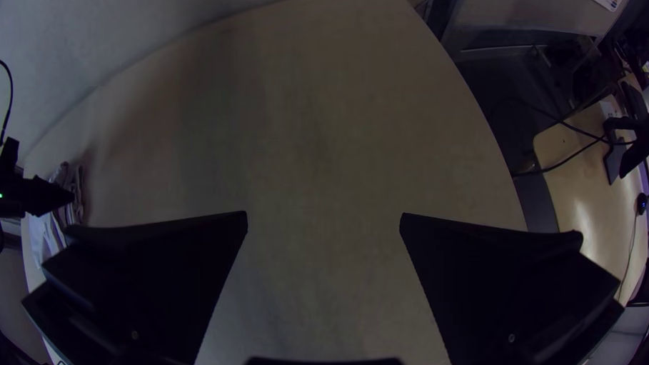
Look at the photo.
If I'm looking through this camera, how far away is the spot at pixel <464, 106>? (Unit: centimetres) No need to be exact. 27 cm.
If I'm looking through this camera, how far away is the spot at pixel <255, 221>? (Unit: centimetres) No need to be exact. 25 cm.
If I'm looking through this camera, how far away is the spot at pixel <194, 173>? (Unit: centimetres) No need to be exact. 27 cm.
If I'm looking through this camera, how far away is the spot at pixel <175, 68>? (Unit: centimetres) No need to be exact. 31 cm.
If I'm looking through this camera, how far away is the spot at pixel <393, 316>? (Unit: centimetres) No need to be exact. 22 cm.
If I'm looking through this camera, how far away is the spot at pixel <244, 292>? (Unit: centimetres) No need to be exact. 24 cm.
